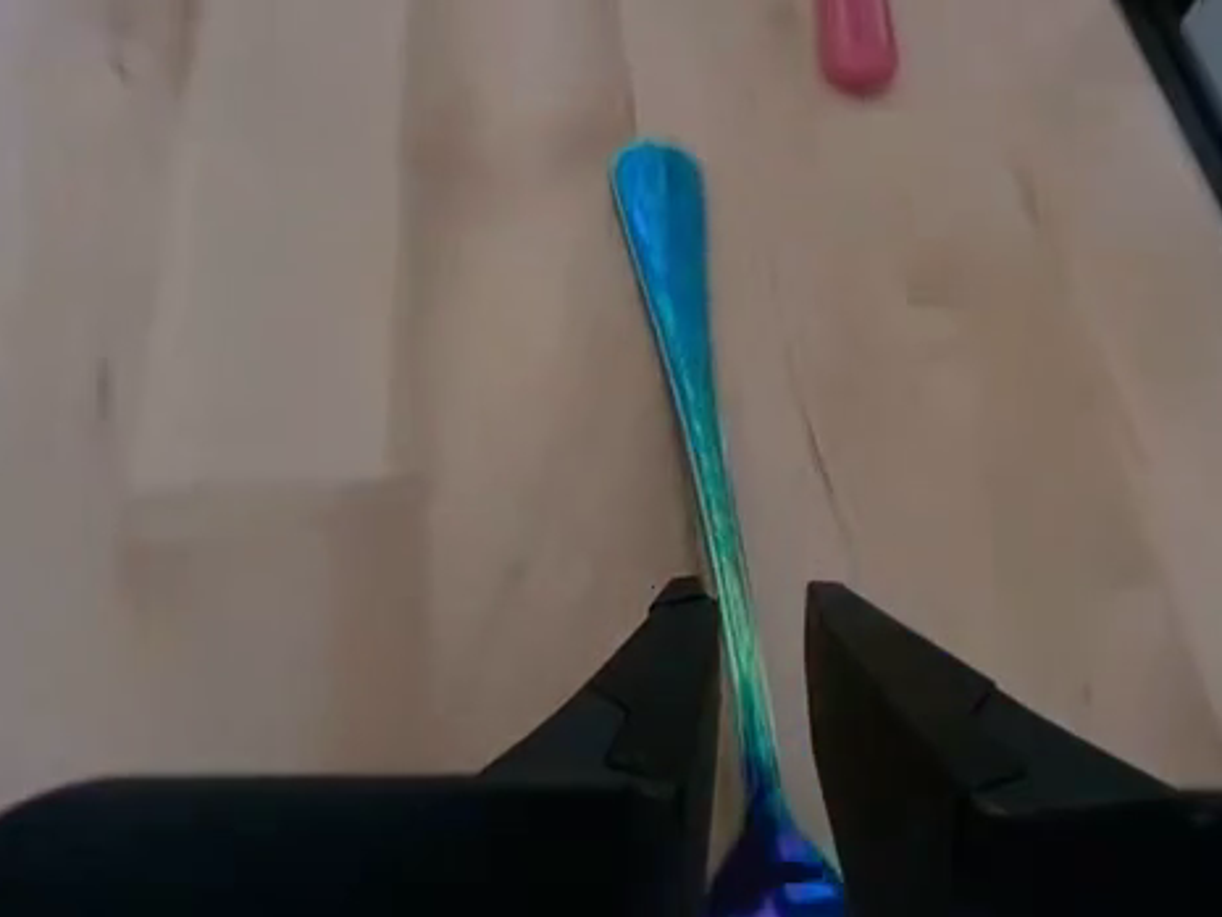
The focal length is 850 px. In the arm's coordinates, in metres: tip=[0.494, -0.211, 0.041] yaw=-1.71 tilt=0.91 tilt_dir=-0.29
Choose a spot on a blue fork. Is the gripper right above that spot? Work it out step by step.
Blue fork: pixel (695, 395)
Going straight down, the gripper lands at: (727, 703)
Gap right in the picture ≈ -0.007 m
Gap up in the picture ≈ 0.057 m
Picture right, in the arm's axes = (cos(yaw), sin(yaw)) = (cos(-1.71), sin(-1.71)) = (-0.139, -0.990)
Picture up, in the arm's axes = (-sin(yaw), cos(yaw)) = (0.990, -0.139)
Move = gap right · picture right + gap up · picture up = -0.007 · (-0.139, -0.990) + 0.057 · (0.990, -0.139) = (0.057, -0.001) m
Goal = tip + move = (0.494, -0.211) + (0.057, -0.001) = (0.551, -0.212) m
Length of the move = √(0.057² + (-0.001)²) = 0.057 m
Lined up (within 0.02 m)? 0.057 ≥ 0.02, so no
